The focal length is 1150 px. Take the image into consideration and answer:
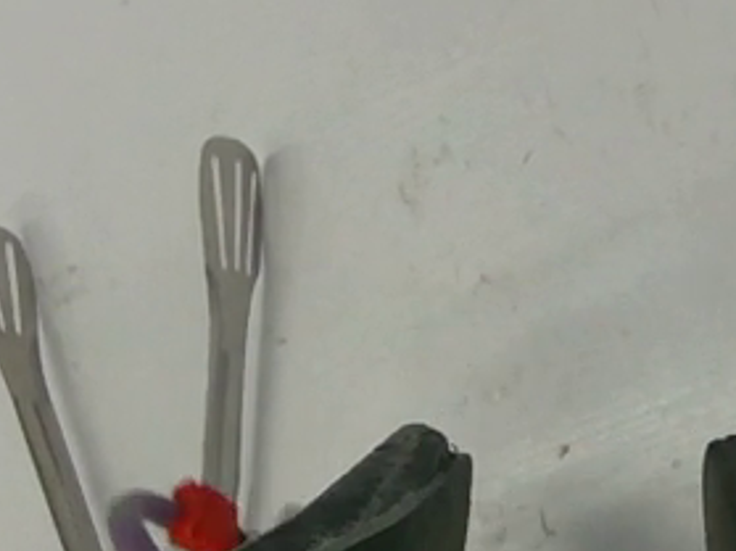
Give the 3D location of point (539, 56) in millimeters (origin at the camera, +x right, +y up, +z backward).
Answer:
(70, 88, -457)

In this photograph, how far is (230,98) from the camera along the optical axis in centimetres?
52.6

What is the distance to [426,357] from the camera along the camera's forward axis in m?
0.457

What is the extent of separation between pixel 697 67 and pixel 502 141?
3.26 inches

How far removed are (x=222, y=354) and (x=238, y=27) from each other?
5.76 inches

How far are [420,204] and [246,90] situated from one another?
103 millimetres

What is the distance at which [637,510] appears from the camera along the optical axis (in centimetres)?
40.4

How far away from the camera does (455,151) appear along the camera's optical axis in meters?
0.468

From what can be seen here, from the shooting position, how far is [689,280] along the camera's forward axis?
0.410m

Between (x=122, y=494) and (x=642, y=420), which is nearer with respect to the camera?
(x=642, y=420)

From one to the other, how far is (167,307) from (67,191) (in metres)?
0.082

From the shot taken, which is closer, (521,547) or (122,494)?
(521,547)

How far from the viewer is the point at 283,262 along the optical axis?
19.58 inches

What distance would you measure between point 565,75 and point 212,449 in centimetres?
21.2

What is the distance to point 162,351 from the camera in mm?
518

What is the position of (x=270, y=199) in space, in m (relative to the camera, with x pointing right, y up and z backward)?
(-0.038, 0.032, -0.506)

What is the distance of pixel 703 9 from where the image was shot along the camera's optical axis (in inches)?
16.81

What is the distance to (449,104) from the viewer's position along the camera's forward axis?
18.62 inches

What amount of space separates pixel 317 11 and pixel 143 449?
0.202 metres

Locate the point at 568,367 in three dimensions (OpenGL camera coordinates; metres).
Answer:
(0.076, -0.035, -0.427)
